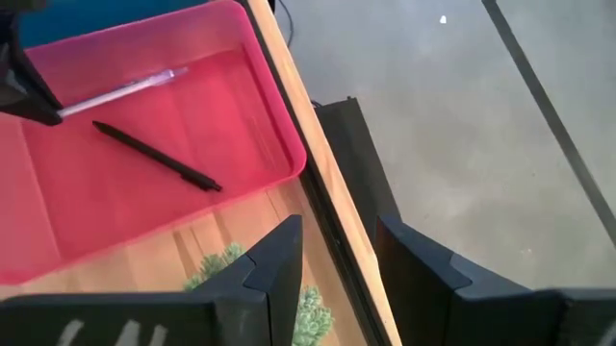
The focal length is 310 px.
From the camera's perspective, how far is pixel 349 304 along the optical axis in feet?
1.046

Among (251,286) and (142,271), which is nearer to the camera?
(251,286)

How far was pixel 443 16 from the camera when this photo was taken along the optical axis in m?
1.480

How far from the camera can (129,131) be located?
1.077 feet

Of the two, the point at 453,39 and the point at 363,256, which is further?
the point at 453,39

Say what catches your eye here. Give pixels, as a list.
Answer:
- clear pen [126,88]

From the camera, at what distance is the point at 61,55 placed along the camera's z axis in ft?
0.938

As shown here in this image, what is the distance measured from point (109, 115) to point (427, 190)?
46.40 inches

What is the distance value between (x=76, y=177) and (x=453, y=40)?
1.584 m

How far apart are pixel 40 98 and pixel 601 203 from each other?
73.56 inches

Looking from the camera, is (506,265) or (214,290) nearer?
(214,290)

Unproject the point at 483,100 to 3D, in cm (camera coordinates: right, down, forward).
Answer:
(76.8, -33.0, 140.2)

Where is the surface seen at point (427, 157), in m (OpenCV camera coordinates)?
(0.480, -0.068, 1.312)

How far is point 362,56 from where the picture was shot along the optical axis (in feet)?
4.536

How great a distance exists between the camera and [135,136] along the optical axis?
0.328 metres

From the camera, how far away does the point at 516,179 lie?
52.51 inches

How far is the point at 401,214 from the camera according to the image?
1.244 metres

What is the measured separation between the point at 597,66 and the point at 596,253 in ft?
3.018
